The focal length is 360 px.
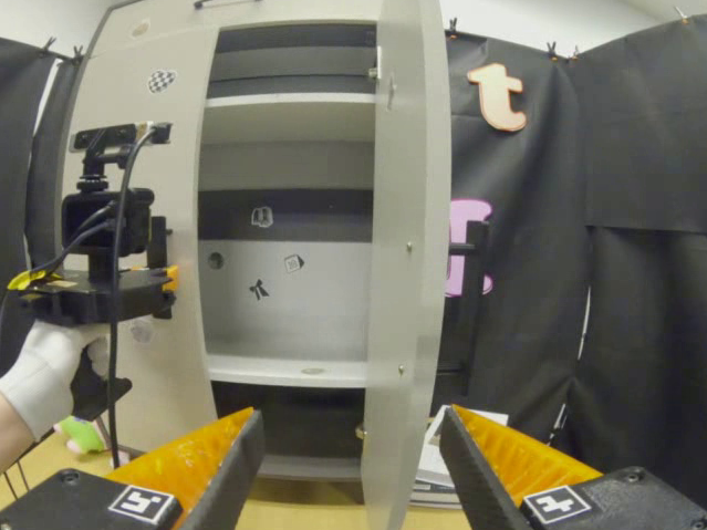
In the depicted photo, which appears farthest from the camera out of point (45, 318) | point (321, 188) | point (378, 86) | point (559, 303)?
point (559, 303)

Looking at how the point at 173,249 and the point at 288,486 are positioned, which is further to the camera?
the point at 288,486

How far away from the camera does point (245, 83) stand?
0.707 metres

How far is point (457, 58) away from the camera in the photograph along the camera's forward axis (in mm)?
970

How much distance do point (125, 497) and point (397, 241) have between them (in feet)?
0.864

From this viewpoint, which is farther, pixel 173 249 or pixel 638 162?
pixel 638 162

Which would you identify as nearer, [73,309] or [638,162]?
[73,309]

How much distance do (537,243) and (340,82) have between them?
2.524 feet

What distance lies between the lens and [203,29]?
402mm

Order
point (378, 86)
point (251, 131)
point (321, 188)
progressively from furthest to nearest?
point (321, 188) > point (251, 131) > point (378, 86)

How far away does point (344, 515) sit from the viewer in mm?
555

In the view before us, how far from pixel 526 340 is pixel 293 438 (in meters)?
0.798

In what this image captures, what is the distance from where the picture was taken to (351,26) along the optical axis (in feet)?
1.424

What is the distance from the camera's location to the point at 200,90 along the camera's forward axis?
414 millimetres

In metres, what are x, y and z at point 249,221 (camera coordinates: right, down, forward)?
(-0.244, -0.117, 0.807)

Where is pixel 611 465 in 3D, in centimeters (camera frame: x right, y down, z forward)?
(87.2, 74.3, 76.6)

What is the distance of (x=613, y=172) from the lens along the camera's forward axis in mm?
845

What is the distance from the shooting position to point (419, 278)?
0.682 feet

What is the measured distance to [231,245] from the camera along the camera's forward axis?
813mm

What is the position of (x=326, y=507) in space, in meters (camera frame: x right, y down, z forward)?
(-0.053, 0.571, 0.578)

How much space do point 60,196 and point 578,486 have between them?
25.75 inches

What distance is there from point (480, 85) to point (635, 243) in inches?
28.83

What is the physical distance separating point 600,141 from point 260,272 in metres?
1.125
